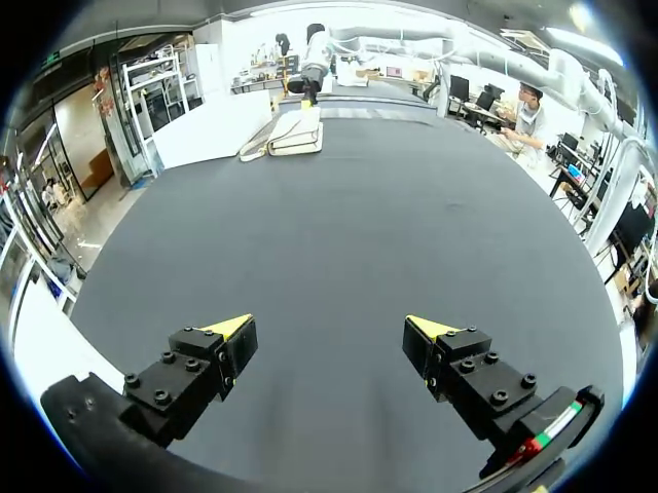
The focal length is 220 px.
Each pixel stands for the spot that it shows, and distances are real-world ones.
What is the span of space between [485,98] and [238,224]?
361.8 cm

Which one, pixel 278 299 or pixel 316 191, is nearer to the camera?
pixel 278 299

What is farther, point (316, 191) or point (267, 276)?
point (316, 191)

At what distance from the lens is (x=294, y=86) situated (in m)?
0.586

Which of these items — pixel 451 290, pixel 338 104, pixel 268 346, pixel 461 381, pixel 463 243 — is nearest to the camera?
pixel 461 381

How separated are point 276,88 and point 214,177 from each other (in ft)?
18.091

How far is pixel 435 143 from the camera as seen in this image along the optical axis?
24.22 inches

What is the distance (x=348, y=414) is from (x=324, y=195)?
35.4 cm

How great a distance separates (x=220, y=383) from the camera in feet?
0.216

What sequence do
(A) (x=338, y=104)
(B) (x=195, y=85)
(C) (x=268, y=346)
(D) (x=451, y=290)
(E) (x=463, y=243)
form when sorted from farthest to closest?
(B) (x=195, y=85) → (A) (x=338, y=104) → (E) (x=463, y=243) → (D) (x=451, y=290) → (C) (x=268, y=346)

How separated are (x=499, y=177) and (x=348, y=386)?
26.32 inches

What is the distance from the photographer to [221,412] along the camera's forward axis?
0.161 meters

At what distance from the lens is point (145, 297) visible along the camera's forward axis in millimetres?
253

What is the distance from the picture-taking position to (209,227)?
1.173 feet

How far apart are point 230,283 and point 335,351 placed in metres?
0.167

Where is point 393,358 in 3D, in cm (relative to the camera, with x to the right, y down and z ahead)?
(7.0, 12.3, 20.5)

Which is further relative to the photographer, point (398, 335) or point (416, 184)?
point (416, 184)

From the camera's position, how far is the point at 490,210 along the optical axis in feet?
1.225

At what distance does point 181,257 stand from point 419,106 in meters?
1.484

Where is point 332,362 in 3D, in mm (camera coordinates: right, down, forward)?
(4, 124, 207)

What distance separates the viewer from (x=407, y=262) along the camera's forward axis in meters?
0.293

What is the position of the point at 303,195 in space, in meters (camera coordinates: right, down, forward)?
(-0.047, -0.094, 0.407)

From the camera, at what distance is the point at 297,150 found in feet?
1.758
